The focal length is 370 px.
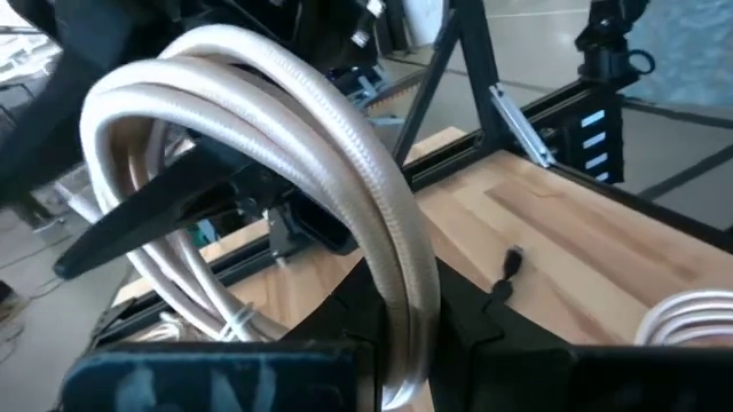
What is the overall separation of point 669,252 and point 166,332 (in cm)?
62.6

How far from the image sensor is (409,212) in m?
0.073

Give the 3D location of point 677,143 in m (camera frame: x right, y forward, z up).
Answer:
(1.604, 1.906, 0.342)

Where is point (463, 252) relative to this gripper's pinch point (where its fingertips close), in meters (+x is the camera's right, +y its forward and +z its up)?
(0.109, 0.360, -0.035)

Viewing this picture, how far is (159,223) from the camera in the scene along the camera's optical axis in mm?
120

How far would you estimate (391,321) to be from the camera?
7.8 centimetres

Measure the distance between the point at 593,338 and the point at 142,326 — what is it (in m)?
0.621

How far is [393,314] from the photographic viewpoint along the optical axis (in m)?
0.077

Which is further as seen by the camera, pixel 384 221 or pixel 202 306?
pixel 202 306

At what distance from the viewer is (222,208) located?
15.2cm

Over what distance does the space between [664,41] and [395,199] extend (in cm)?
290.7

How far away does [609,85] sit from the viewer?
657 mm

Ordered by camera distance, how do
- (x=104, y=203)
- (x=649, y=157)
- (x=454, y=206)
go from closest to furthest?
(x=104, y=203)
(x=454, y=206)
(x=649, y=157)

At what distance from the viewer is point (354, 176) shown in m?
0.072

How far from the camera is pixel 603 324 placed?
12.74 inches

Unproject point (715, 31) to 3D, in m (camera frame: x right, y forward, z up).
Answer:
(1.825, 1.940, 0.938)

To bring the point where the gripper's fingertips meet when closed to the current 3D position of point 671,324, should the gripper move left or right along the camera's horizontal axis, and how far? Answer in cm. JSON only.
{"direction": "right", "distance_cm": 22.7}

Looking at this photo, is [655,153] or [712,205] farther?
[655,153]

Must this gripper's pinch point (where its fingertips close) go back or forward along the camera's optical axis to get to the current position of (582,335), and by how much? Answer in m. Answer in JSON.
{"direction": "forward", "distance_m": 0.213}

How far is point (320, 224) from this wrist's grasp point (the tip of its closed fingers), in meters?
0.085

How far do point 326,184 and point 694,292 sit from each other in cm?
35.5

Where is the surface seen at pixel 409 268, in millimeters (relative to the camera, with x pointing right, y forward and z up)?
(8, 74, -12)

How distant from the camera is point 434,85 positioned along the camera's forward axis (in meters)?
0.584

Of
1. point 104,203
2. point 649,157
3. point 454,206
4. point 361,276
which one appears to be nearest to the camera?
point 361,276

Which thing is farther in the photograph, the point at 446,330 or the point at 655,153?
the point at 655,153

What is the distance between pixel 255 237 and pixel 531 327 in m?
0.679

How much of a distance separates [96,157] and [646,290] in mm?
413
